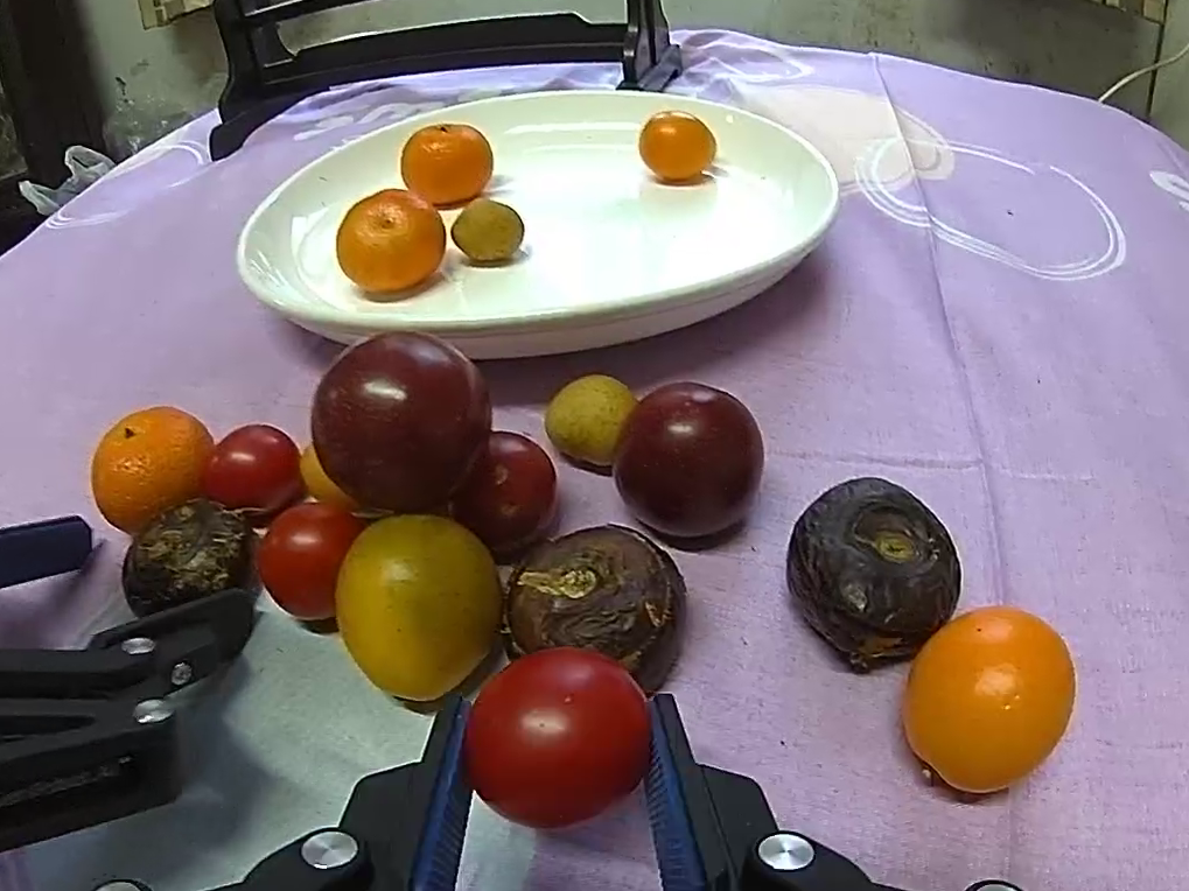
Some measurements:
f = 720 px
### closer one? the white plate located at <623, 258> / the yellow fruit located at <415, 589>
yellow fruit

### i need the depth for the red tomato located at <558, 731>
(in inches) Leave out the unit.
4.1

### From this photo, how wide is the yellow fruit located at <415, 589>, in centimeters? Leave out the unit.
3.6

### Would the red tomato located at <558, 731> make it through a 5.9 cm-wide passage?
yes

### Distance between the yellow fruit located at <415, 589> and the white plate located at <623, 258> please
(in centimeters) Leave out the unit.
18.2

